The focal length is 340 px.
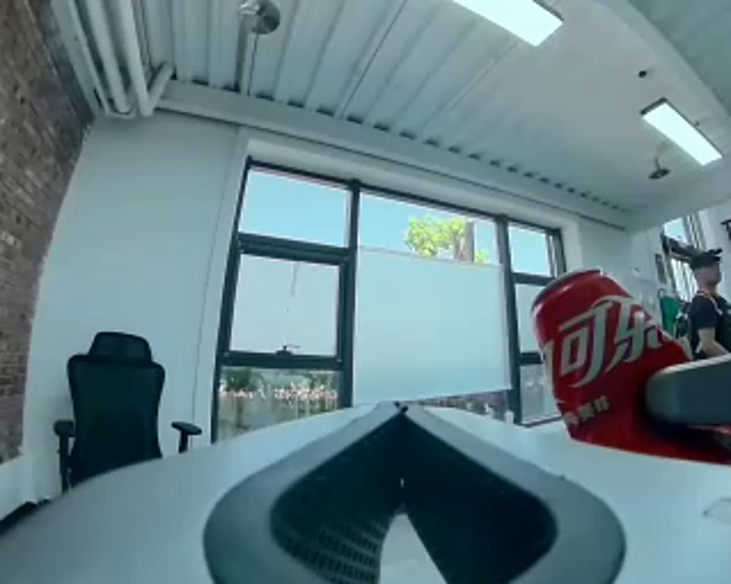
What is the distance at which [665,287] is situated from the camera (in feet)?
12.522

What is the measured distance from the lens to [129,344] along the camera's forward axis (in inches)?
67.82

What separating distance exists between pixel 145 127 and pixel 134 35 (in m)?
0.878

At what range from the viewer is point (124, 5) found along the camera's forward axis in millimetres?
1087

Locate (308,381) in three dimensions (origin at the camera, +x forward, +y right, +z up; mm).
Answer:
(2538, -420, -659)

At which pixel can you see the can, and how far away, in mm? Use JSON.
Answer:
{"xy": [599, 356], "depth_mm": 150}

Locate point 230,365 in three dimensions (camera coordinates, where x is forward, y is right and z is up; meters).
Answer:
(2.343, -0.930, -0.517)

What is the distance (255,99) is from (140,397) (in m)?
2.098

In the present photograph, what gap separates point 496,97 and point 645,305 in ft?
9.238

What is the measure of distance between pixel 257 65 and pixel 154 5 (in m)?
0.763

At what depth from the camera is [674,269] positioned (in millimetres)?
4587

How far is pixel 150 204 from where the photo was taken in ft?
6.645

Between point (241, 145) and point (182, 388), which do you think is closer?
point (182, 388)

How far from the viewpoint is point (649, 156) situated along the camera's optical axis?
2.595 m

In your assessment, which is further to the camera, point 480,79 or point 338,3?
point 480,79

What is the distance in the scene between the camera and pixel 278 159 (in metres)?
2.588

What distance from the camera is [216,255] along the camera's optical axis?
7.041 ft

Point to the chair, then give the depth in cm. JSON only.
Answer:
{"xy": [118, 406], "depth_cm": 160.6}

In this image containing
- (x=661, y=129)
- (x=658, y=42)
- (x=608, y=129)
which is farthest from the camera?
(x=608, y=129)
